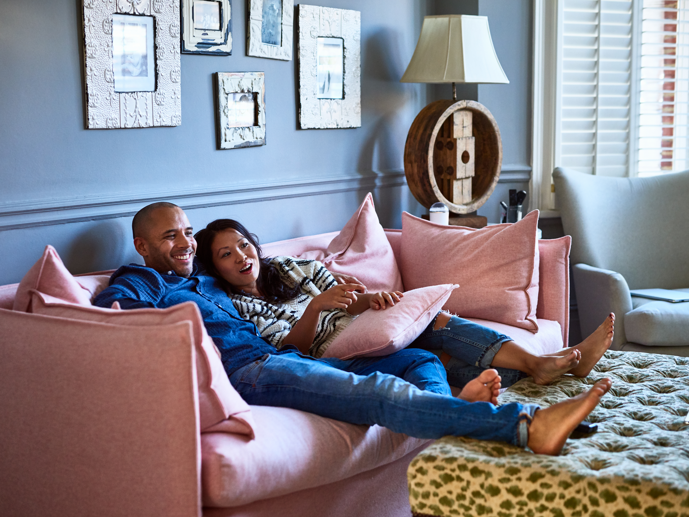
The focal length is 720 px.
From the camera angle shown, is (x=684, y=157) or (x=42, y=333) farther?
(x=684, y=157)

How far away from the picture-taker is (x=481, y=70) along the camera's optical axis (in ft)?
10.5

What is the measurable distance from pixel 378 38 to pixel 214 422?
2356 mm

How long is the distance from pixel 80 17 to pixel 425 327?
1429 mm

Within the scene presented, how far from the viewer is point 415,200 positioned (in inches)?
148

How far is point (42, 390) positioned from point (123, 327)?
0.24m

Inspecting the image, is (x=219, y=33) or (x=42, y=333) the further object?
(x=219, y=33)

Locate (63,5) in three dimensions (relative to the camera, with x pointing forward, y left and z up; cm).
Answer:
(215, 85, 76)

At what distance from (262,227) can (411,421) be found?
1.41 metres

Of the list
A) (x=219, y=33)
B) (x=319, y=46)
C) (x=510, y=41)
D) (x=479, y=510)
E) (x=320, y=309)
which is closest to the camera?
(x=479, y=510)

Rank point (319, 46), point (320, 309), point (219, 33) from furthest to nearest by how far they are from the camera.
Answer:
1. point (319, 46)
2. point (219, 33)
3. point (320, 309)

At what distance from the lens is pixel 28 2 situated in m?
2.07

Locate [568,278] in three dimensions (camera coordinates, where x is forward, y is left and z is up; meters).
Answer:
(2.77, -0.87, -0.08)

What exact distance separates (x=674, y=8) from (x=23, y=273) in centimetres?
348

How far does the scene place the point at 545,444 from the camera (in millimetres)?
1544

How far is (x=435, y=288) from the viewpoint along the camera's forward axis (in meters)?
2.29

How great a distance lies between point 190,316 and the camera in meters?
1.45

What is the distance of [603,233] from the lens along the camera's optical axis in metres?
3.48

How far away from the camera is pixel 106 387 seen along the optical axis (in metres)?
1.43

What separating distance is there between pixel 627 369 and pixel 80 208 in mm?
1739

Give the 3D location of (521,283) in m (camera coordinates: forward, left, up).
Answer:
(2.63, -0.65, -0.09)

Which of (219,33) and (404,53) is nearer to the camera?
(219,33)

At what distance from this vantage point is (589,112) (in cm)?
386
